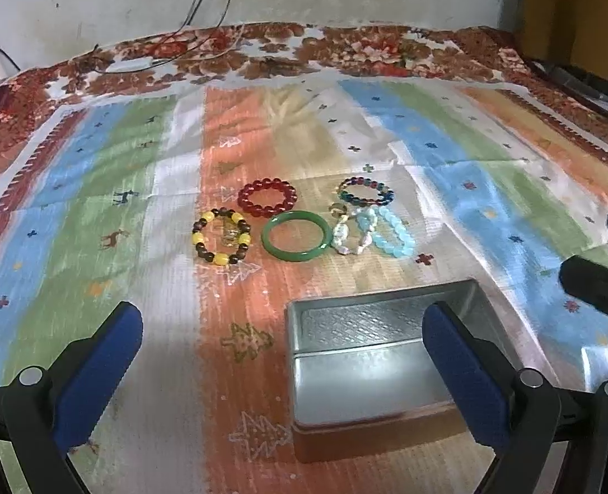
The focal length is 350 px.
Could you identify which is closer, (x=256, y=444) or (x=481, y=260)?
(x=256, y=444)

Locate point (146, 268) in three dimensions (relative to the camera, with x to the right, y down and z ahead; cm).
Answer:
(-15.8, 2.5, 32.2)

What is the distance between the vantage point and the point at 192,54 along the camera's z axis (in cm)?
85.3

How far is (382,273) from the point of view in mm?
335

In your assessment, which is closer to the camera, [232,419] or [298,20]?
[232,419]

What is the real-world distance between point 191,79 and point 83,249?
0.619 metres

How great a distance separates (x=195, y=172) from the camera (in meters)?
0.458

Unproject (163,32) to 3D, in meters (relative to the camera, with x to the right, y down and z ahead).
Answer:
(-0.456, -0.695, 0.897)

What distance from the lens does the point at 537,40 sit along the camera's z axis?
874 millimetres

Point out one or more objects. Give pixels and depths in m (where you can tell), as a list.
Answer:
- multicolour bead bracelet (365, 191)
- floral blanket (333, 48): 0.899 m
- green bangle (297, 236)
- red bead bracelet (267, 195)
- white pearl bracelet (354, 234)
- light blue bead bracelet (394, 237)

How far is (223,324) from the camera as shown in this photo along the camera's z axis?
0.282 metres

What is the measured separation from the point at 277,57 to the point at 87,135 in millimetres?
561

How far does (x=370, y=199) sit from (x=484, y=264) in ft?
0.532

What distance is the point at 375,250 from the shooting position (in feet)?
1.177

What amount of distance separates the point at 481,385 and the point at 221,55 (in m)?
1.004

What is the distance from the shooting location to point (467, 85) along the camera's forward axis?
83.1 cm

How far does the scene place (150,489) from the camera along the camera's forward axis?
0.171 m

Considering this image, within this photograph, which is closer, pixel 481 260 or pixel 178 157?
pixel 481 260
